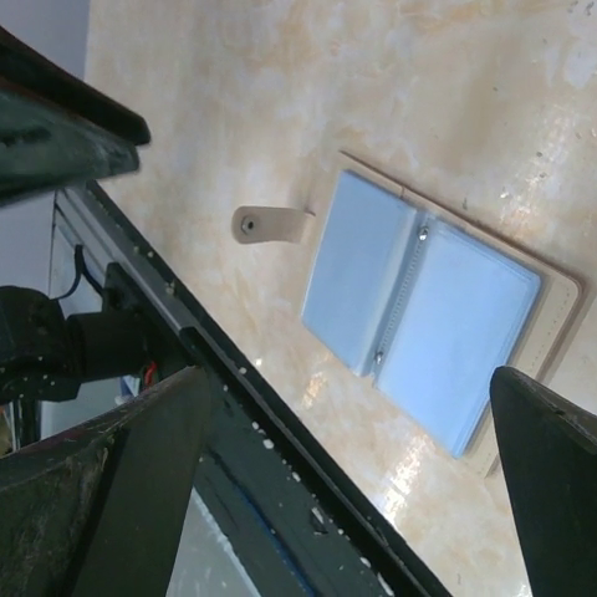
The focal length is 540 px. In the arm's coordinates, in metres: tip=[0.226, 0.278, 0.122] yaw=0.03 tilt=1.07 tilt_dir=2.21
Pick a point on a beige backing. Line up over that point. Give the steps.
Beige backing: at (560, 299)
Where the gripper would land: (535, 340)
Error right in the image ≈ 0.011 m
Error up in the image ≈ 0.017 m
Image right, in the arm's axes = (cos(yaw), sin(yaw)) = (cos(0.03), sin(0.03)) = (1.000, 0.030)
Image up, in the arm's axes = (-sin(yaw), cos(yaw)) = (-0.030, 1.000)
Move = error right × image right + error up × image up = 0.011 × (1.000, 0.030) + 0.017 × (-0.030, 1.000) = (0.010, 0.017) m
Target = tip + move = (0.226, 0.278) + (0.010, 0.017) = (0.236, 0.295) m
Length of the move = √(0.010² + 0.017²) = 0.01972 m
Lined up to begin with (within 0.02 m)? 0.01972 < 0.02, so yes
